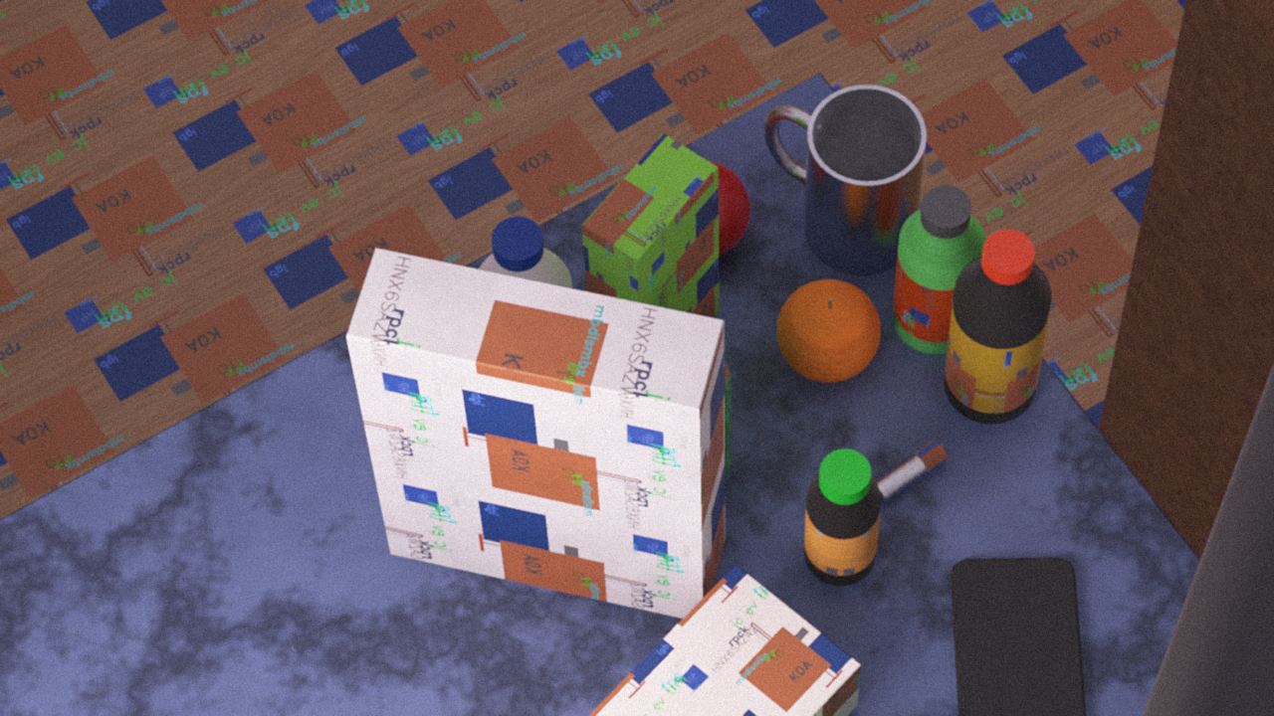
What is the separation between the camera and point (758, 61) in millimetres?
3392

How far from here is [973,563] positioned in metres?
2.100

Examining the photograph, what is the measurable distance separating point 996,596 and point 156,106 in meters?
1.516

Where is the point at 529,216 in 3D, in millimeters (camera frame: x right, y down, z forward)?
(-104, -136, 3313)

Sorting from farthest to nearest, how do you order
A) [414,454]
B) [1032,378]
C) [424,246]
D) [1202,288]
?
[424,246] → [1202,288] → [1032,378] → [414,454]

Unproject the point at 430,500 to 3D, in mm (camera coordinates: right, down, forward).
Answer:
(-122, 84, 2037)

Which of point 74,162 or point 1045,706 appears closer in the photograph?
point 1045,706

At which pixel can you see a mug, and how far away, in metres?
(859, 151), 2.207 metres

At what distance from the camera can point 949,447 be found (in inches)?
84.53

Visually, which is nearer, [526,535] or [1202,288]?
[526,535]

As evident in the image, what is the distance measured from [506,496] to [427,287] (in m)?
0.171

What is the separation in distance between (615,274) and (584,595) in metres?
0.201

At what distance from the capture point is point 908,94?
132.63 inches

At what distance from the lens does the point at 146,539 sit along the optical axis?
6.989 feet

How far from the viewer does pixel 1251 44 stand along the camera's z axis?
247.7 centimetres

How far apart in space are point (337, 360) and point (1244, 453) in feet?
3.096

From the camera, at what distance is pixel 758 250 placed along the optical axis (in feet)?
7.277

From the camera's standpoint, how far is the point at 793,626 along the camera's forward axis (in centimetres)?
202.4
